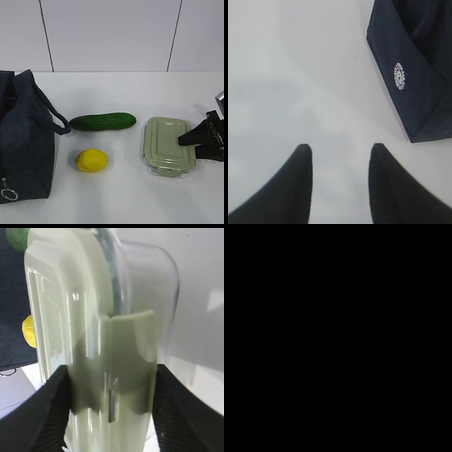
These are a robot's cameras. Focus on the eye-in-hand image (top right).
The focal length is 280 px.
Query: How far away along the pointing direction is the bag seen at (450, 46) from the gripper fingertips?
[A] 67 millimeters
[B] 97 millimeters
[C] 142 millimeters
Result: [C] 142 millimeters
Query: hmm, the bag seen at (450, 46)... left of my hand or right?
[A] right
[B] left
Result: [A] right
